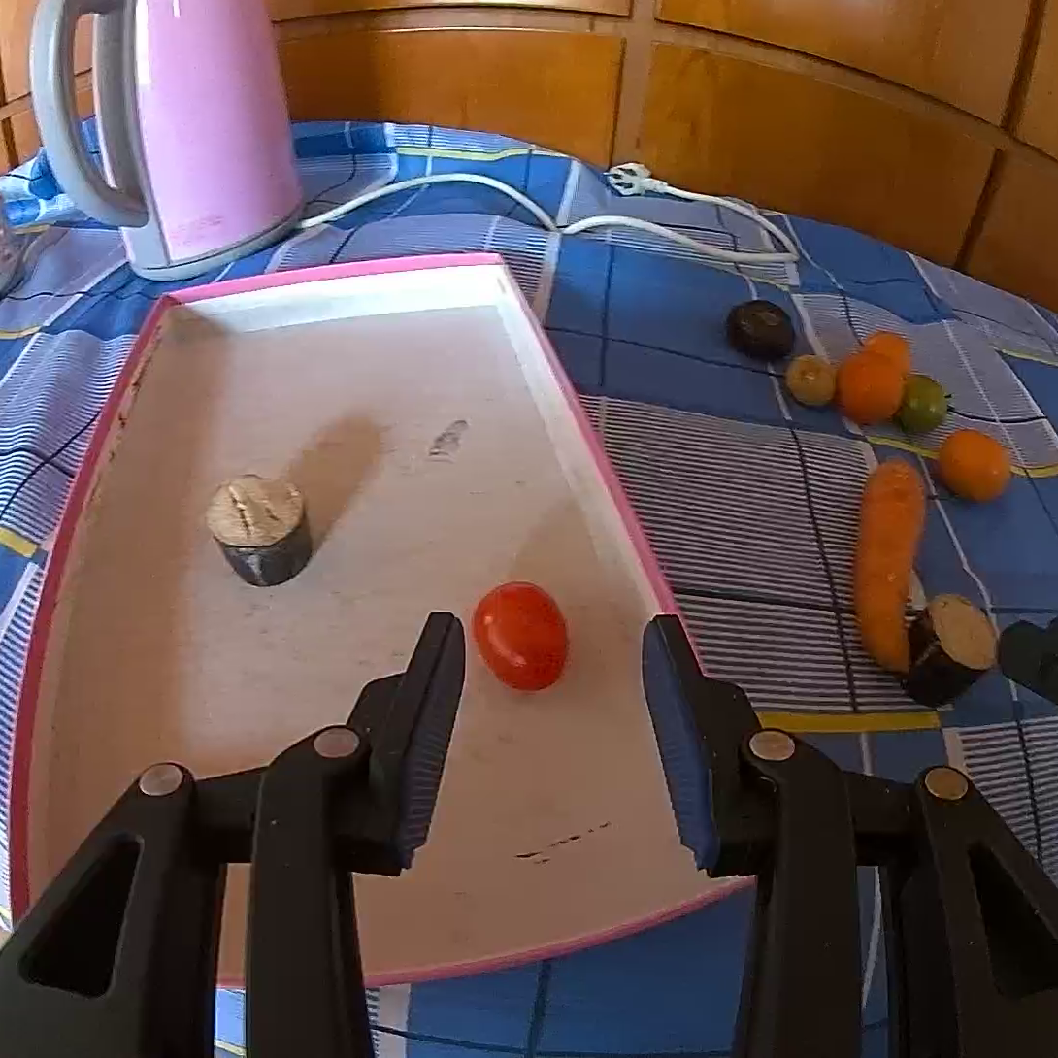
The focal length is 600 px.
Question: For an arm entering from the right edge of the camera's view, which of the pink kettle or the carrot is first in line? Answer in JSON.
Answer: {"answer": "the carrot"}

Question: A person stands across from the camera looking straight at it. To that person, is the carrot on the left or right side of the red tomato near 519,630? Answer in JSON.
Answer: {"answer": "left"}

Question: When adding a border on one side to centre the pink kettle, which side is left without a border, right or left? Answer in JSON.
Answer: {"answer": "right"}

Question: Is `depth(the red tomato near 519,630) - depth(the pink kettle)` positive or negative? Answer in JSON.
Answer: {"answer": "negative"}

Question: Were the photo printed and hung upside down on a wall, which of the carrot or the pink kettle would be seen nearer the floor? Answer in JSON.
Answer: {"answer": "the pink kettle"}

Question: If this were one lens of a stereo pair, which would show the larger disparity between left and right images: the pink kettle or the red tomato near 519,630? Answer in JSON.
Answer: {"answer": "the red tomato"}

